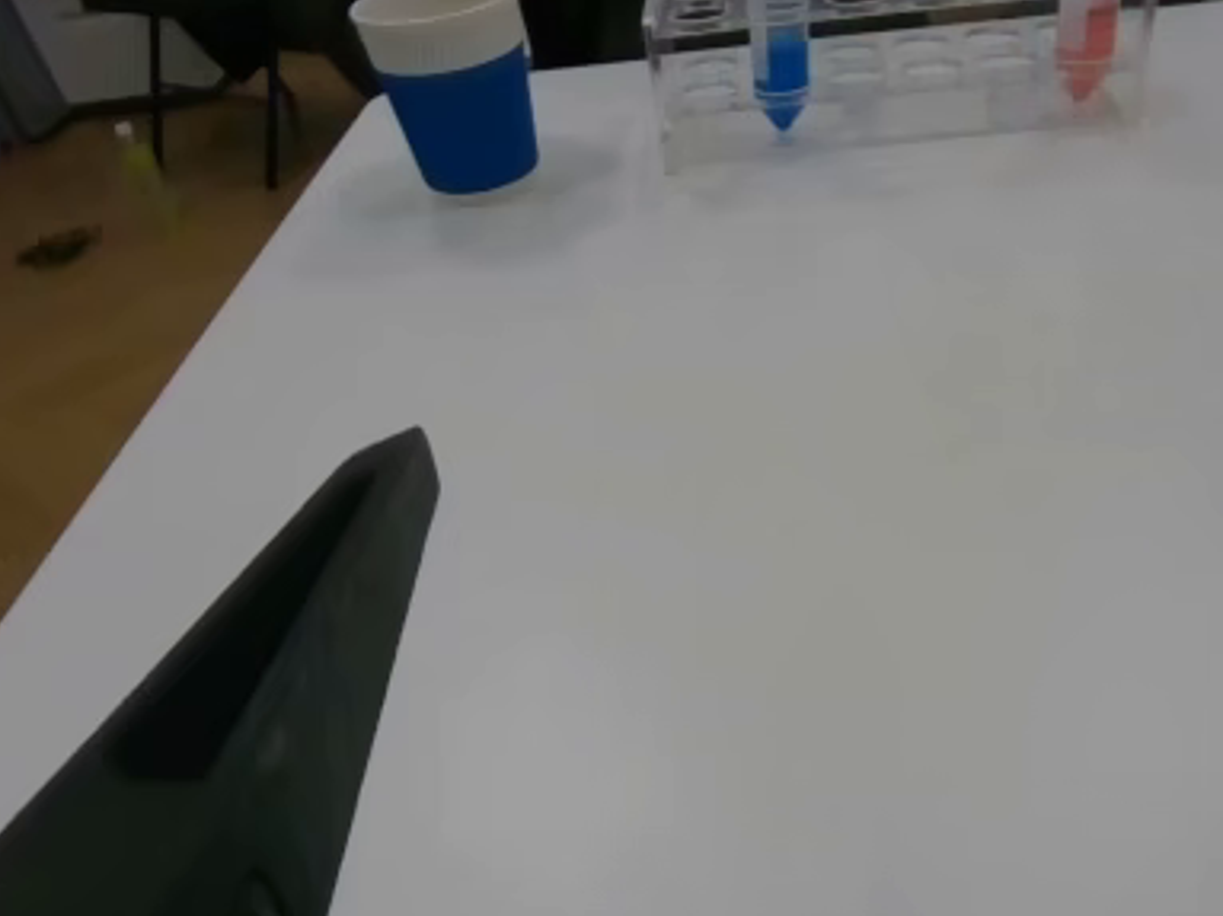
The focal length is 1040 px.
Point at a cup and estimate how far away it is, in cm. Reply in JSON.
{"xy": [464, 145], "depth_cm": 48.2}
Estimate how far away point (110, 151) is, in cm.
258.9
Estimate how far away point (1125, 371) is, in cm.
36.3
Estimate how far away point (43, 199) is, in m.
2.40
